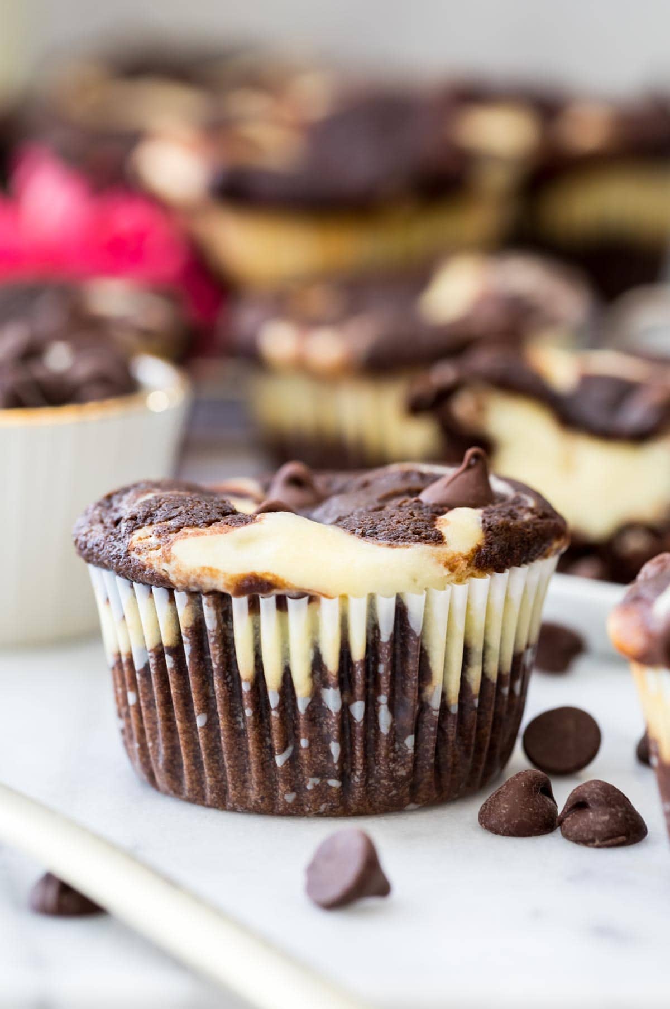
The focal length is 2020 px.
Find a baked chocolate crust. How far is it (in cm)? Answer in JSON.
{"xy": [328, 504], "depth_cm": 30.8}
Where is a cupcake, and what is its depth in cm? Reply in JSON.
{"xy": [321, 632], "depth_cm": 28.8}
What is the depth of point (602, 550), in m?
0.39
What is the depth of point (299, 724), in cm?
29.1
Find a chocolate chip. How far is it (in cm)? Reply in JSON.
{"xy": [601, 817], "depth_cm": 28.5}
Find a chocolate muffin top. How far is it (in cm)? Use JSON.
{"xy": [324, 530], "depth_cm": 28.7}
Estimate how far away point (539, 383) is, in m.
0.39
